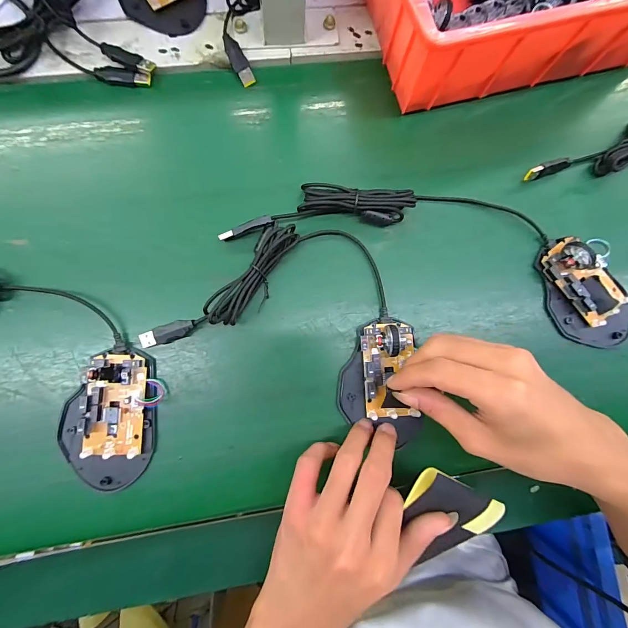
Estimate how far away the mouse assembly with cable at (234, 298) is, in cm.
27.6
